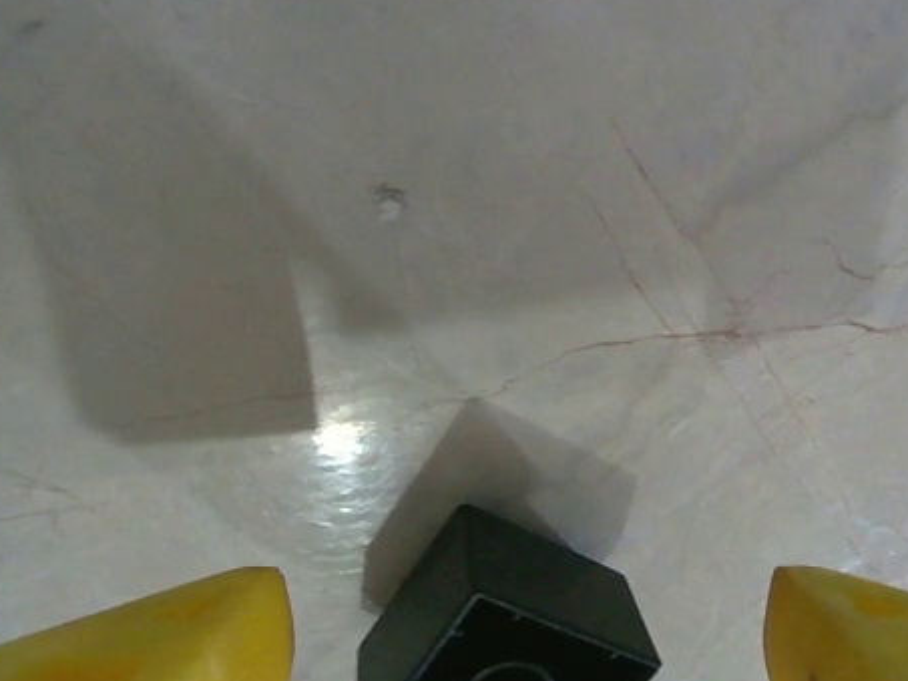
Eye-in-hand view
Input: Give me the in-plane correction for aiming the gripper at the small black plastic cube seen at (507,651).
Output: 0.3 centimeters to the left / 1.6 centimeters down
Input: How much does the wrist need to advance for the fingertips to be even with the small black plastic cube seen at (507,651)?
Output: about 0.7 centimeters
